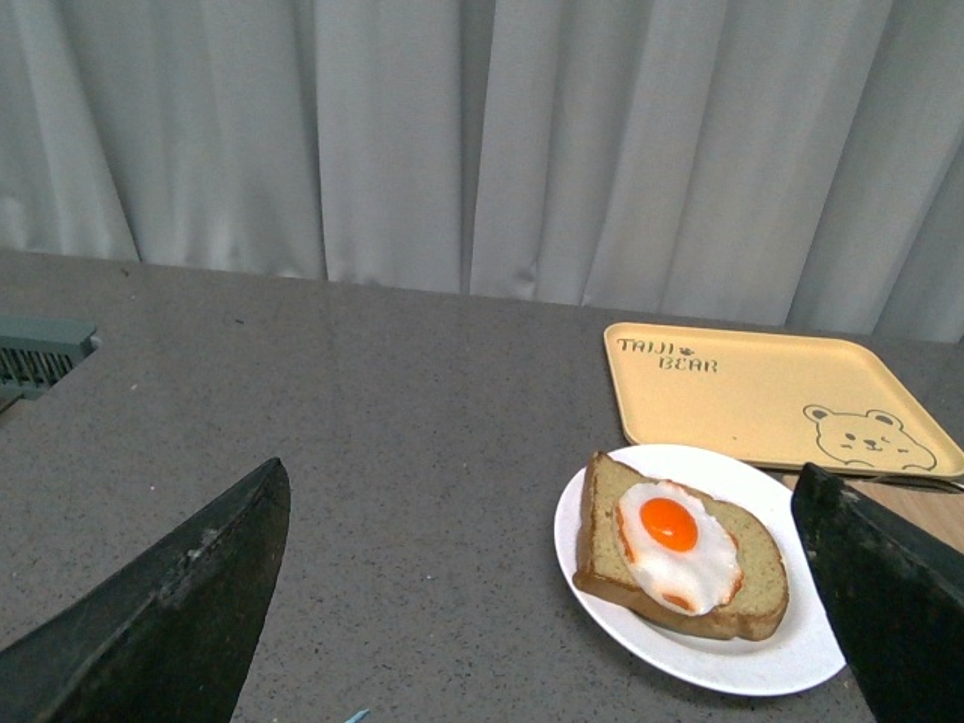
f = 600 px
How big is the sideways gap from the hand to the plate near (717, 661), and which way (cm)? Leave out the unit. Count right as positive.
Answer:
13.0
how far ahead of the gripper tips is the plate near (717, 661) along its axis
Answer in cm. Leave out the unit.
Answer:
14.0
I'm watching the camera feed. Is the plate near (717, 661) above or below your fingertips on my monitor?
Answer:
below
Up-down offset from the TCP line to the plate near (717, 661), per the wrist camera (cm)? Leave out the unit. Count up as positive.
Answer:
-25.9
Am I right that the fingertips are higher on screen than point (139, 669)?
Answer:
yes
